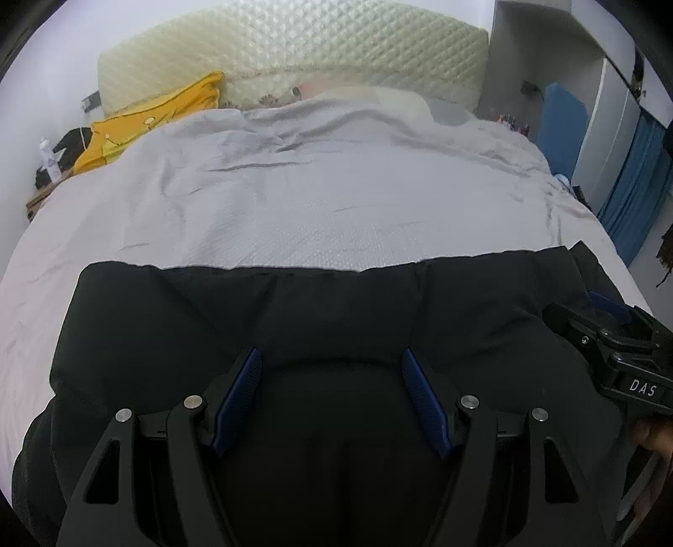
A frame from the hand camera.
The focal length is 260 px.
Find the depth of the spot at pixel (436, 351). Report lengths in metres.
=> 0.124
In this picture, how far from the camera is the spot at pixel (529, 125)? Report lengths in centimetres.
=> 91.3
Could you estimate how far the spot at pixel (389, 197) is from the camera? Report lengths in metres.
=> 0.396
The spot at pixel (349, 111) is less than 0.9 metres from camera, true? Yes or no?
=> Yes.
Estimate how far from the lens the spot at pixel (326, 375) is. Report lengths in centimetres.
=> 11.6
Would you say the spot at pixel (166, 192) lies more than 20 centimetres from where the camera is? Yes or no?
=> Yes.
